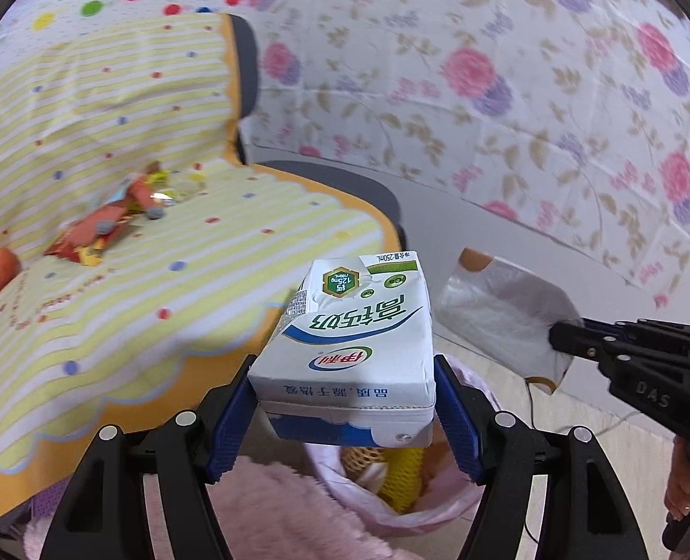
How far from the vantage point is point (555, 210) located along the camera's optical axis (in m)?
0.469

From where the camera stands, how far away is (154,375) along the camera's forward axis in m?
0.167

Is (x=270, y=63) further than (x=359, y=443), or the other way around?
(x=270, y=63)

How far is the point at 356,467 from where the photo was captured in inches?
16.94

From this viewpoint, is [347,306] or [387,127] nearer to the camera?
[347,306]

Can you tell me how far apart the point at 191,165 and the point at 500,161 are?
602mm

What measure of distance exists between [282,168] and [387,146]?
0.902 ft

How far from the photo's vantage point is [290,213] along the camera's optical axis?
32.7 cm

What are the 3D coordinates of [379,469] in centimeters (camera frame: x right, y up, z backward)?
(5.9, -32.7, -42.3)

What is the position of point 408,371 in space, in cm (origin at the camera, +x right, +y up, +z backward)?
(2.0, -2.8, -8.6)

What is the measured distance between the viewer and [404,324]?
11.0 centimetres

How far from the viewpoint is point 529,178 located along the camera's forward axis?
0.471 metres

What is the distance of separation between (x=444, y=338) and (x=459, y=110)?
61.1 cm

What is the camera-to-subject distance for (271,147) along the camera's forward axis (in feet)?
2.577

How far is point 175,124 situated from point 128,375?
1.437 feet

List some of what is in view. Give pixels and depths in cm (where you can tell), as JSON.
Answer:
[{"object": "milk box", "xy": [349, 343], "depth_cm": 10.6}, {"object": "chair", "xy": [327, 187], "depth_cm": 38.6}, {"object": "pink fluffy rug", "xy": [290, 522]}, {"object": "bin", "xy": [435, 507], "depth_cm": 25.8}, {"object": "yellow striped cloth", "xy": [191, 267], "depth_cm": 23.8}]

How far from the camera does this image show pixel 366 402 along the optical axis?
87 millimetres

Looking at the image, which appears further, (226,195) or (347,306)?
(226,195)
